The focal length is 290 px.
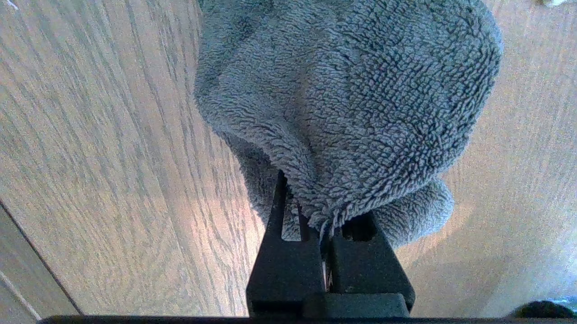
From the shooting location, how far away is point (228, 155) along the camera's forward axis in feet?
0.729

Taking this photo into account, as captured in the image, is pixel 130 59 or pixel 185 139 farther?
pixel 185 139

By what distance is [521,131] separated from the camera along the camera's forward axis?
0.833 feet

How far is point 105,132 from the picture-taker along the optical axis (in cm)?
19.5

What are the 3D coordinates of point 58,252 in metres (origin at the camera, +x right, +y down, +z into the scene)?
(-0.191, 0.070, 0.243)

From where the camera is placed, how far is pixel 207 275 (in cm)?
29.1

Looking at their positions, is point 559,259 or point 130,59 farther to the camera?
point 559,259

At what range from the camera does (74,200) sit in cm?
21.9

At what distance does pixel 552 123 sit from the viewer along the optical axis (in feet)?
0.835

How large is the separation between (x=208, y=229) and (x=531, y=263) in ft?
1.340

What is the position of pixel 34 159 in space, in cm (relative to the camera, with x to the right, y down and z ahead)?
(-17.1, -0.6, 19.7)

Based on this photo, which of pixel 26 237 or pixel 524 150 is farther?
pixel 524 150

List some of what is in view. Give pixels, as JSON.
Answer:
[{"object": "cloth", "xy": [351, 99]}]

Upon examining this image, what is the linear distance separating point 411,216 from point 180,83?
0.504 ft

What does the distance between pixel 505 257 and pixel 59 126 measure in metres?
0.471

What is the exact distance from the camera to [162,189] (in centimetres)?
22.7

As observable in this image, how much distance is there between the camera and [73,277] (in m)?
0.262
